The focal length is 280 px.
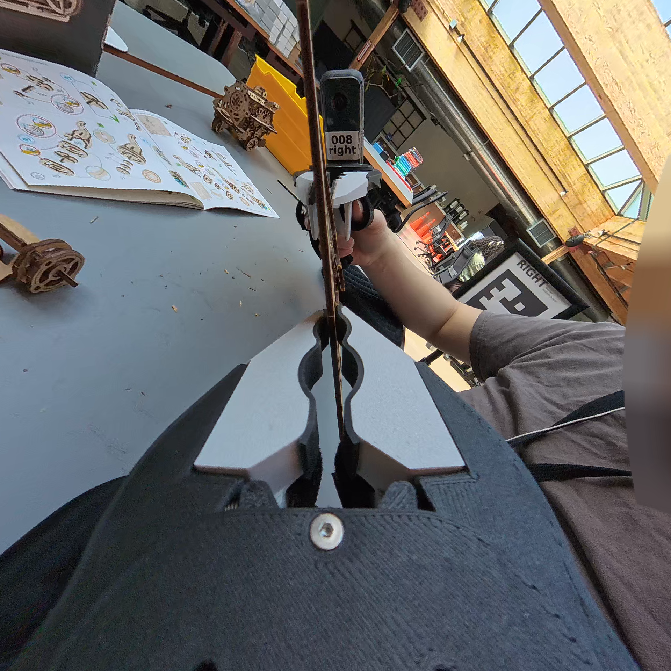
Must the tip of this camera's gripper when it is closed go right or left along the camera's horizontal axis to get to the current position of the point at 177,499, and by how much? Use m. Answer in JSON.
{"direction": "left", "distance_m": 0.033}

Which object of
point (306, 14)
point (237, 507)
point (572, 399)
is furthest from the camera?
point (572, 399)

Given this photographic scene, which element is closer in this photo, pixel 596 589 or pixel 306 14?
pixel 306 14

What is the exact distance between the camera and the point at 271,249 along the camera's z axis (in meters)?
0.369

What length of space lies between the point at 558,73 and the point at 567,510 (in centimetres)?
743.2

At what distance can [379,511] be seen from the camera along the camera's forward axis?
0.174 ft

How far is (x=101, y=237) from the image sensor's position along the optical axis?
204 mm

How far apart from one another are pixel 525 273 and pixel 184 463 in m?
0.929

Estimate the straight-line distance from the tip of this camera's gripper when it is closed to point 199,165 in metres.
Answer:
0.314

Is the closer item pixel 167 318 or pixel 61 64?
pixel 167 318

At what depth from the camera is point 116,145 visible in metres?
0.246

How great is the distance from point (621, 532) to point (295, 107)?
0.732m

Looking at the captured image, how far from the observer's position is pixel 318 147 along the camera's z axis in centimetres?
9.5

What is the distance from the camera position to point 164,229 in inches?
9.92

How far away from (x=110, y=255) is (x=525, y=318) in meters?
0.508

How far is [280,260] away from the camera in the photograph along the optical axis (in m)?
0.369

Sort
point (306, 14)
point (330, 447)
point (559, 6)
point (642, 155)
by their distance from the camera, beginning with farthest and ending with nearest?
point (642, 155)
point (559, 6)
point (330, 447)
point (306, 14)

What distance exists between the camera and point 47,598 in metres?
0.094

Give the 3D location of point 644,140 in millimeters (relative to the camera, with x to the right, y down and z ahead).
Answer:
(3529, -2231, 3217)

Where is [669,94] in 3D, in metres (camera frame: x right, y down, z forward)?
(3.558, -2.570, 3.003)

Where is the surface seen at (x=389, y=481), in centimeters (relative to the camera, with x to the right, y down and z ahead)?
(1.3, 3.5, 6.7)

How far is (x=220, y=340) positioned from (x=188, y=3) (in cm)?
392.2

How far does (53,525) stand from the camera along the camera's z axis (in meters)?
0.105

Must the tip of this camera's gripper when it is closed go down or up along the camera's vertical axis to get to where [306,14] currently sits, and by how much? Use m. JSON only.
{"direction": "up", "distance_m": 0.084}

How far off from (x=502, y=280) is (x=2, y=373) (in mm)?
948

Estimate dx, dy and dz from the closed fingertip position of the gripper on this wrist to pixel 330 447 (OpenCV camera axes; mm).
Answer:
(-4, 114, 96)

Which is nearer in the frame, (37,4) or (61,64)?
(37,4)
